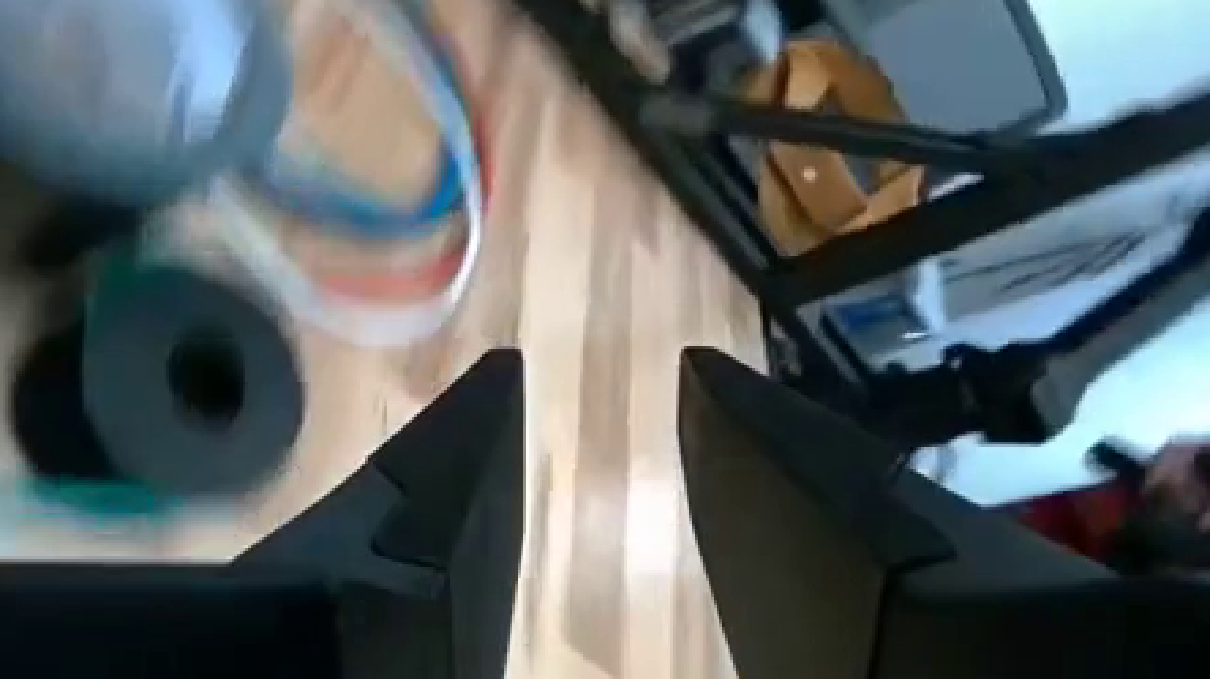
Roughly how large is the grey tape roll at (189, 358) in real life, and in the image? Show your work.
Actual span ≈ 5.4 cm
Opposite edges: (193, 274), (193, 492)
Apparent span = 492 - 274 = 218 px
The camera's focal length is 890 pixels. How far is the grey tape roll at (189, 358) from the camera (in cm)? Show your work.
Distance = focal length × actual span / apparent span = 890 × 5.4 / 218 = 22.0 cm
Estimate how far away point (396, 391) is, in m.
0.33
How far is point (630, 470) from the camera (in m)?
0.45
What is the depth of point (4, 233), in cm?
20.3
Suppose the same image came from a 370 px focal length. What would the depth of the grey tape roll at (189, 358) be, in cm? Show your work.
Distance = focal length × actual span / apparent span = 370 × 5.4 / 218 = 9.2 cm
